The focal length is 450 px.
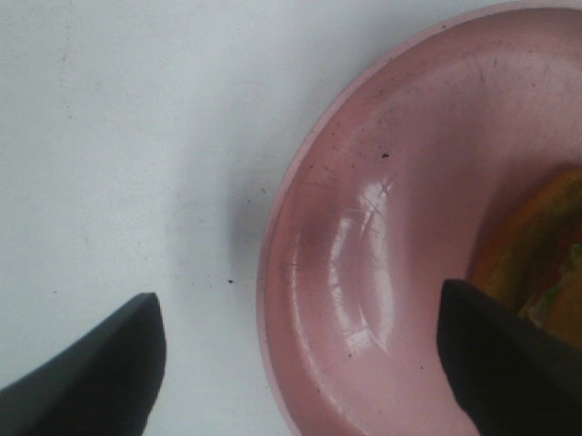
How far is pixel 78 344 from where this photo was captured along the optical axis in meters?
0.085

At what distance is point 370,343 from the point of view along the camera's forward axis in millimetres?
193

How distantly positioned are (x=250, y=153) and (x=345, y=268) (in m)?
0.060

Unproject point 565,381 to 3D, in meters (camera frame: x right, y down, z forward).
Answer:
(0.048, 0.031, 0.080)

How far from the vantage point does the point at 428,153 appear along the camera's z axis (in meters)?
0.181

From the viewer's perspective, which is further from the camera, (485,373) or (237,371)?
(237,371)

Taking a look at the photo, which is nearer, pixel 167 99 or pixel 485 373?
pixel 485 373

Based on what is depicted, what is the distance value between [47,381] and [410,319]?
0.494 ft

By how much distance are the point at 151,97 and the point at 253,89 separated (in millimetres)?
38

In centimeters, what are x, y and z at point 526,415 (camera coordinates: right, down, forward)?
(4.0, 3.7, 7.9)

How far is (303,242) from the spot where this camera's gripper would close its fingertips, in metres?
0.060

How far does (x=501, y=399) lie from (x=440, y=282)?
105 mm

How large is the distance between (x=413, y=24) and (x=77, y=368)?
165 mm

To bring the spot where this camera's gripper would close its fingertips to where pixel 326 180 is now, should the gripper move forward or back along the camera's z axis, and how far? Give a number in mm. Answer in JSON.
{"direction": "forward", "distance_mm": 57}

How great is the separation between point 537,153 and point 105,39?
173mm

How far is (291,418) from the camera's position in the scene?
0.186m

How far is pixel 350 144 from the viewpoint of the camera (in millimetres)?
178

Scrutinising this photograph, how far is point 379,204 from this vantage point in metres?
0.183

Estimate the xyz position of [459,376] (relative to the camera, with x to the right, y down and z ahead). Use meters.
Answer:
(0.038, 0.040, 0.104)

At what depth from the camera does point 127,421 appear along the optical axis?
10.5 centimetres

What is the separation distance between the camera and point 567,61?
0.586 feet

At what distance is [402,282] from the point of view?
7.47 inches

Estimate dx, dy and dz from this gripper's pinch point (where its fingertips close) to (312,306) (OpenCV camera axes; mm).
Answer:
(8, 12, 65)

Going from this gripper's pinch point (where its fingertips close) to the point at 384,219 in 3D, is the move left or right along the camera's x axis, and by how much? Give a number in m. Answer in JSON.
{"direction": "right", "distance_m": 0.038}
